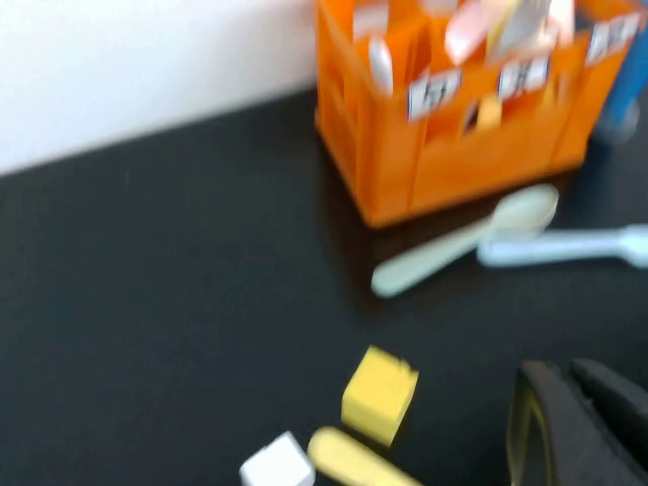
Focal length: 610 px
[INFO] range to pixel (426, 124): 44.4 cm.
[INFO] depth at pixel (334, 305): 46.0 cm.
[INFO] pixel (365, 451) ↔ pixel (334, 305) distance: 11.6 cm.
